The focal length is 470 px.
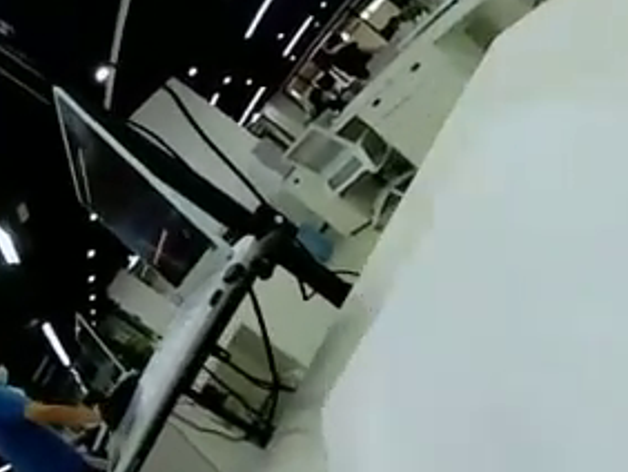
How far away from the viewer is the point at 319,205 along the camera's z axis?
3589 millimetres

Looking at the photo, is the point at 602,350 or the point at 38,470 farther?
the point at 38,470

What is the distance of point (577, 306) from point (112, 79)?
173.56 inches

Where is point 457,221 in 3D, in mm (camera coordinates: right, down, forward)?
(130, -16, 417)

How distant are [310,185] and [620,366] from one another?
338.9 centimetres

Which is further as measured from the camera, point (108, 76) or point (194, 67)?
point (194, 67)

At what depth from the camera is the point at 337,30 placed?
522.1cm

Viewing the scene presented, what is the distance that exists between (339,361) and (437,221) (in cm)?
16.8

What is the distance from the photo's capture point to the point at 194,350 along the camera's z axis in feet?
1.29

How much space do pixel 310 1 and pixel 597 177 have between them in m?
5.80

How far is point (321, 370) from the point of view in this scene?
449 millimetres

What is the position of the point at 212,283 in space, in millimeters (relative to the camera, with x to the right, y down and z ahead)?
(-92, 41, 420)

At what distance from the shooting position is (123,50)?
12.463 ft

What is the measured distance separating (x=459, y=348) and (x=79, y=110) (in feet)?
1.25

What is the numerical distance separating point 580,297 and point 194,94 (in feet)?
16.73

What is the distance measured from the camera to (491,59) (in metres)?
0.81

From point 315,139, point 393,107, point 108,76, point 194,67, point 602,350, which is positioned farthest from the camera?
point 194,67

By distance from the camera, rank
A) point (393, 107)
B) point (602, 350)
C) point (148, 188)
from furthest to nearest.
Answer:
point (393, 107)
point (148, 188)
point (602, 350)

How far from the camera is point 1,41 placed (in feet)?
1.71

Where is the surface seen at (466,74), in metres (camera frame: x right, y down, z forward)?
(0.786, -0.903, 2.350)

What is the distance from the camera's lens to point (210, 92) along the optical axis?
5393mm

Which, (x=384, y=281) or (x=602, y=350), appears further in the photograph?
(x=384, y=281)

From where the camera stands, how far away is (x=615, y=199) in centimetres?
23.3
